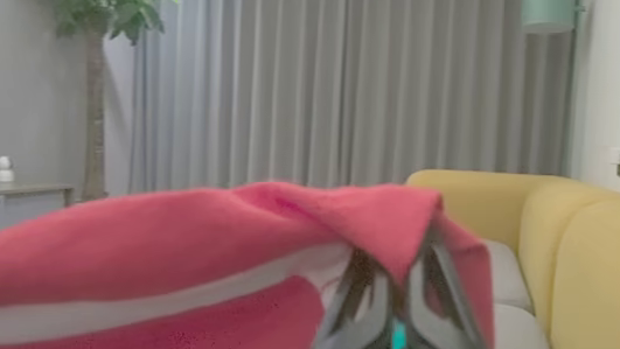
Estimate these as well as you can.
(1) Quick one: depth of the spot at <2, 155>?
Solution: Looks like 334.8 cm.
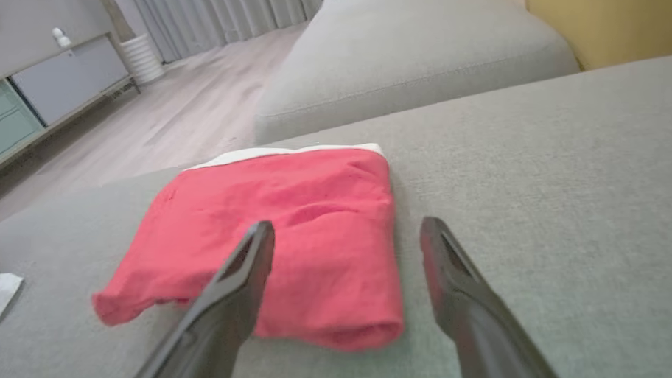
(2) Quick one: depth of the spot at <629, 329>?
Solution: Looks like 14.7 cm.
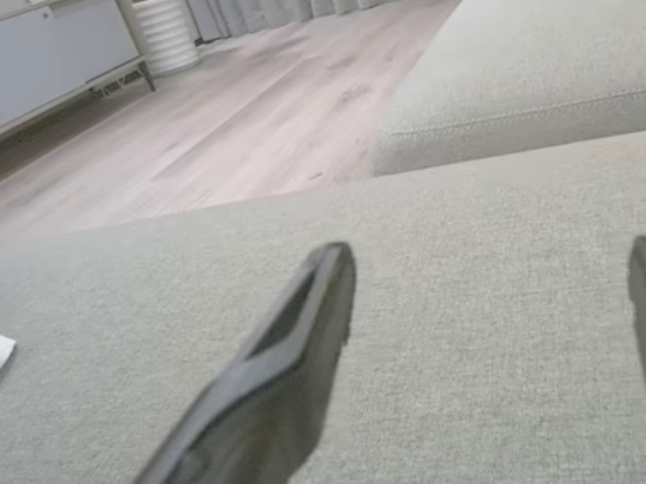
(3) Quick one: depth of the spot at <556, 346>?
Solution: Looks like 26.2 cm.
